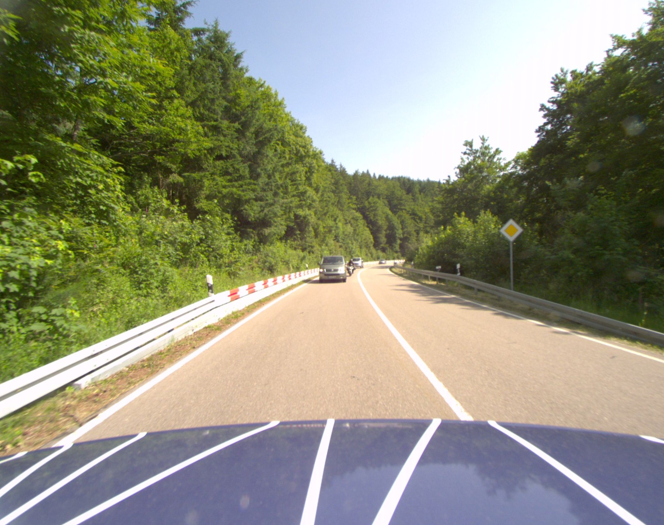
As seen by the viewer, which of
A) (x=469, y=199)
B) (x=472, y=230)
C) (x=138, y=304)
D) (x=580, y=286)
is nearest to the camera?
(x=138, y=304)

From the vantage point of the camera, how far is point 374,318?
8768 millimetres

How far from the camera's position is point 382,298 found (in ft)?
42.7

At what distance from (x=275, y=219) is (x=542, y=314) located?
23.1 metres

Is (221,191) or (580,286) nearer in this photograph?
(580,286)

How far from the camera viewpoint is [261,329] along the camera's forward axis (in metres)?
7.80

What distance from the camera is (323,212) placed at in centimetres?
5570

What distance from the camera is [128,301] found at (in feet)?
26.3

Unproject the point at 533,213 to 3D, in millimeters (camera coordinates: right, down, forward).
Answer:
(20596, -5033, 32128)

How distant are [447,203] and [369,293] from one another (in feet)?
189

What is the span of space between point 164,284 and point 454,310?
348 inches

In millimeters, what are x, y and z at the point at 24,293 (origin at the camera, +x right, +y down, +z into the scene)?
(-4765, 474, 4851)

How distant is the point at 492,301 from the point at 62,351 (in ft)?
39.9

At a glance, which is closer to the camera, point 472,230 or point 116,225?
point 116,225

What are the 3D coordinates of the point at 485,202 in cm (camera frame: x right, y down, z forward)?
(2324, -908, 4751)

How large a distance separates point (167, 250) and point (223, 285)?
2470mm

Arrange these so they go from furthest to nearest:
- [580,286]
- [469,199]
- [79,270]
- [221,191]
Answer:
[469,199] → [221,191] → [580,286] → [79,270]

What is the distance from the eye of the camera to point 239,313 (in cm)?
984

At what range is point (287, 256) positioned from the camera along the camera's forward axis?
32.1 metres

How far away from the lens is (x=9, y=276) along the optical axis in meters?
4.38

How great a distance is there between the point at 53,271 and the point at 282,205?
21.7 meters

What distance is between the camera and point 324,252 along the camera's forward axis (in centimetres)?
4855

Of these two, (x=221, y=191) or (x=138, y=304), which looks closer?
(x=138, y=304)
